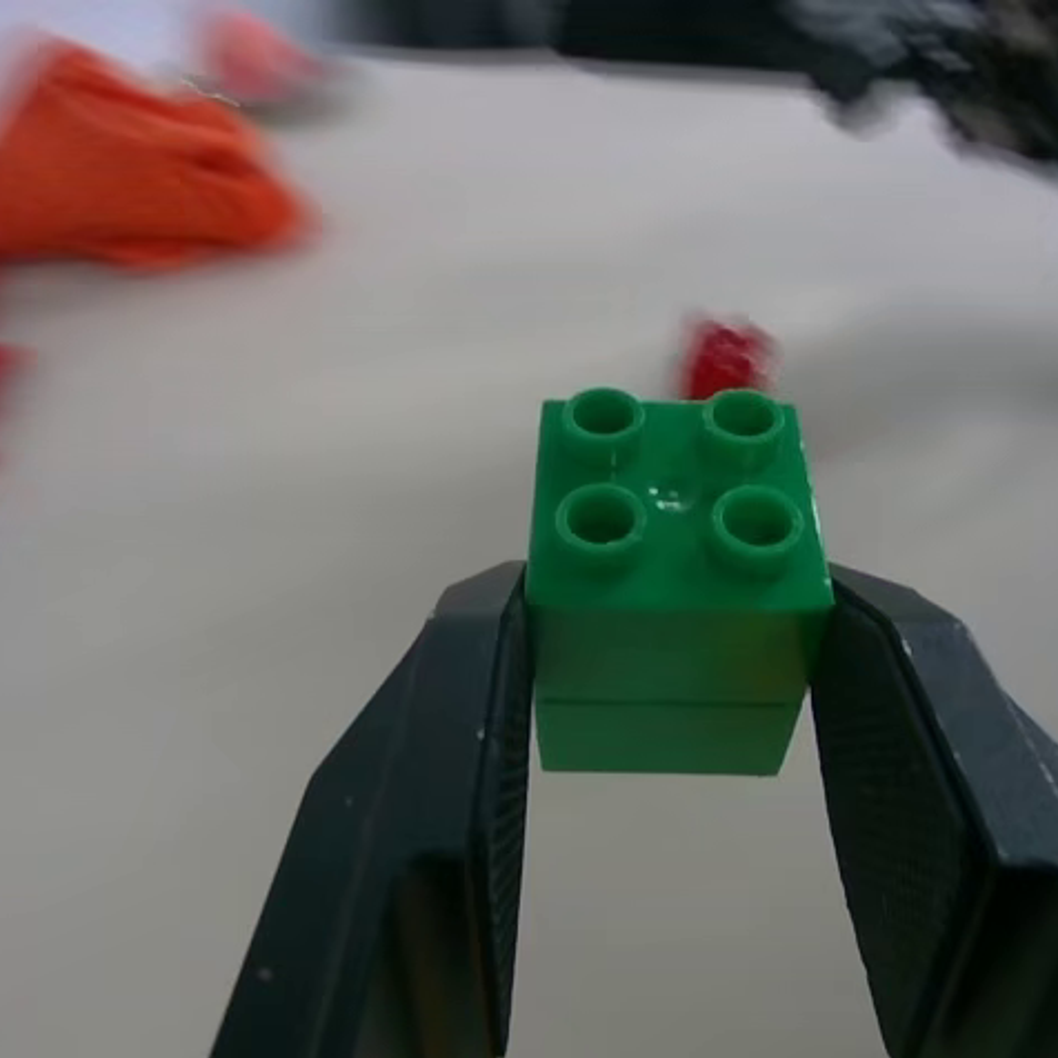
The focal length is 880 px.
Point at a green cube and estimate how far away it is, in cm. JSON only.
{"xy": [679, 579], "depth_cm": 9.1}
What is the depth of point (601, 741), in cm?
11.0
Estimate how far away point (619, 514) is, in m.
0.095
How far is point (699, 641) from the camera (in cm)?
9.3
